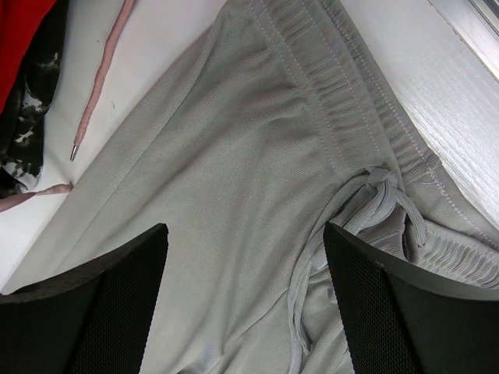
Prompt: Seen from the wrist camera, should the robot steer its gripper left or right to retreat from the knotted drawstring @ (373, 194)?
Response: left

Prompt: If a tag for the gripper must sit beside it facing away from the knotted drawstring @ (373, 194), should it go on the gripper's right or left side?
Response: left

